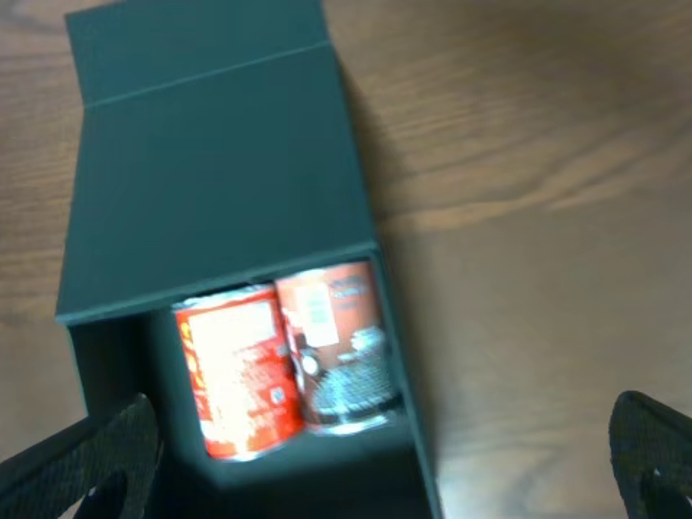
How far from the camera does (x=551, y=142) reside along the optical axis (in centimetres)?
34.3

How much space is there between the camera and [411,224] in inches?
13.88

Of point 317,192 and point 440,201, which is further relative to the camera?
point 440,201

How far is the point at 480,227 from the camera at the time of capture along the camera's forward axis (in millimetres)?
347

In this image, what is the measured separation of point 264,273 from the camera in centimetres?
27.9

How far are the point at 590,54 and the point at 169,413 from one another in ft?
1.382

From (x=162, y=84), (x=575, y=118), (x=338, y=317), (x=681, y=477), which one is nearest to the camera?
(x=681, y=477)

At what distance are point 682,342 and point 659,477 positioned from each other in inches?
12.65

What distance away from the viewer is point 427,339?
350mm

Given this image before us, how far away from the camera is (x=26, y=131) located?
1.261 ft

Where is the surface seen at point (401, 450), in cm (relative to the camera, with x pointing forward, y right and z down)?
(34.9, 4.2, 14.3)

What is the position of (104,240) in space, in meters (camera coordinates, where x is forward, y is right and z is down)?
(0.311, -0.155, -0.013)

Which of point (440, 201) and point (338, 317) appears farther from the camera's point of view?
point (440, 201)

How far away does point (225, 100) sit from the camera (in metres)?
0.347

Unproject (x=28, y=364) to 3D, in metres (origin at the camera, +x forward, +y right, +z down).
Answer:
(0.381, -0.248, 0.082)

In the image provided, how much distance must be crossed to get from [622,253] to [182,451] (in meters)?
0.365

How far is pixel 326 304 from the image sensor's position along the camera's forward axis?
0.286m

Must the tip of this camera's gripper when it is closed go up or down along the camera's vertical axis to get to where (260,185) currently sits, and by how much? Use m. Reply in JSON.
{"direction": "up", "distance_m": 0.082}

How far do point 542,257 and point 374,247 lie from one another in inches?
5.92

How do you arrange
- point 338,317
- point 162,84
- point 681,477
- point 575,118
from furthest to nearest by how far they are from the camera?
1. point 162,84
2. point 575,118
3. point 338,317
4. point 681,477

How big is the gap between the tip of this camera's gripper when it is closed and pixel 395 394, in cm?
20.3

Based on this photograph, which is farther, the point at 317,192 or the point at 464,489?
the point at 464,489

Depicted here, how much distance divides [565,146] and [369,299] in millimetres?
193

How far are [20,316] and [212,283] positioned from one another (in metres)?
0.204

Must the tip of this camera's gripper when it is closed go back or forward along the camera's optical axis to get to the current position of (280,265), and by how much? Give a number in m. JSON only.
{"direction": "forward", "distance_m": 0.182}

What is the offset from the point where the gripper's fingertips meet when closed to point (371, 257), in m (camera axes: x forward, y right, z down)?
(0.196, 0.010, -0.036)

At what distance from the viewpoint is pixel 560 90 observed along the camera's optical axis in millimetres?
342
